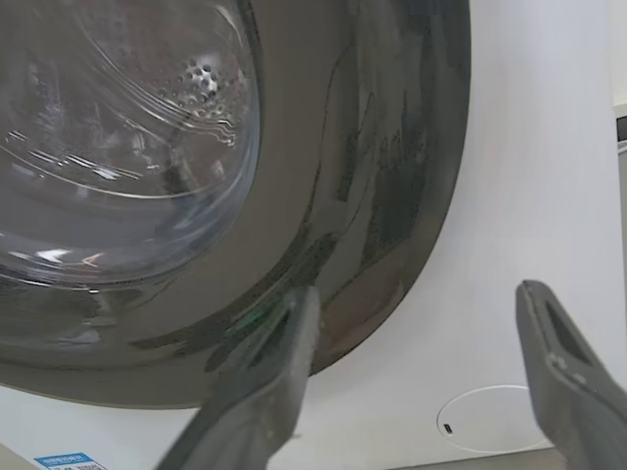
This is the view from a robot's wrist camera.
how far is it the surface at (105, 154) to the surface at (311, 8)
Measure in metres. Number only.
0.187
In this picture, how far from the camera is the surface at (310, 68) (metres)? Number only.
0.179
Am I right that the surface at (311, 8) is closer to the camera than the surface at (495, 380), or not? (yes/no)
yes
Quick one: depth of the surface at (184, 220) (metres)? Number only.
0.296
